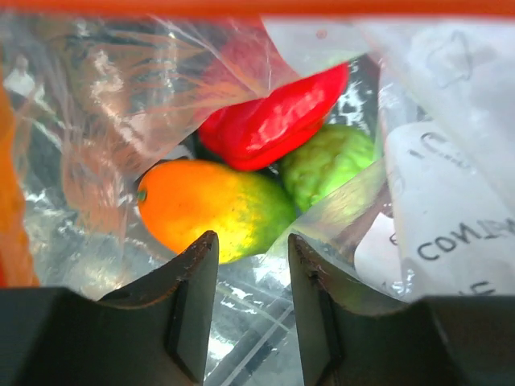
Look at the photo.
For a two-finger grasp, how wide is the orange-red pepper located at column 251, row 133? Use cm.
3.8 centimetres
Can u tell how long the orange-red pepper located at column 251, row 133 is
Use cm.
8.4 centimetres
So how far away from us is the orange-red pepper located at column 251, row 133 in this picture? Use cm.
18.4 centimetres
